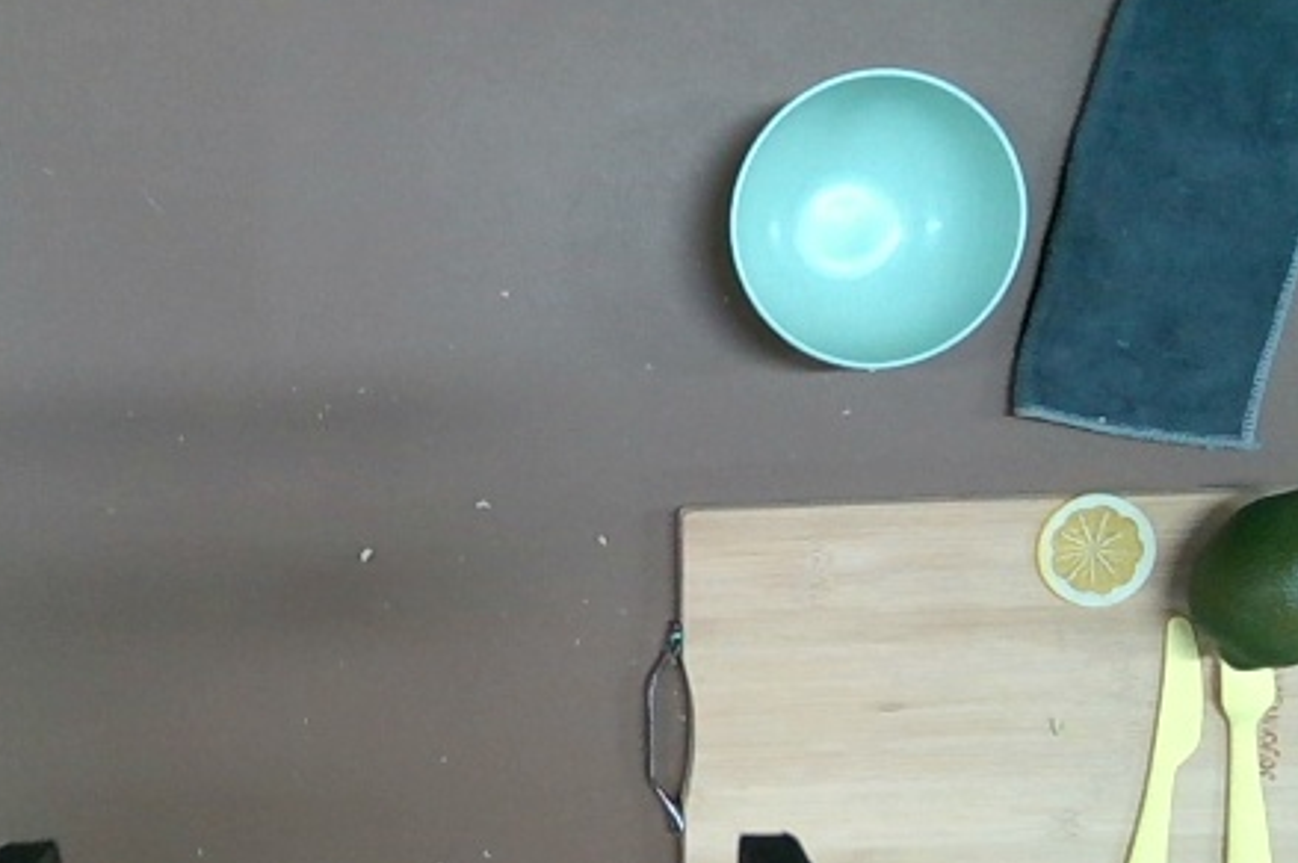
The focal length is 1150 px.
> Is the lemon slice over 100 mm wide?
Nope
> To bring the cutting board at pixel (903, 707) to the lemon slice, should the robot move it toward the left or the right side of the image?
Right
